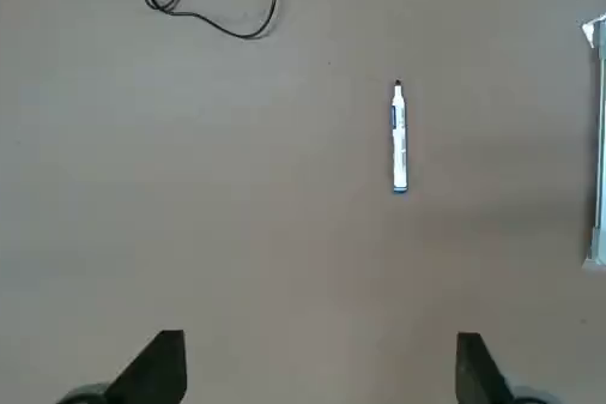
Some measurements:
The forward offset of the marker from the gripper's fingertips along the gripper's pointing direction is 420 millimetres.
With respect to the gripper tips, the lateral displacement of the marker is 61 millimetres to the right.
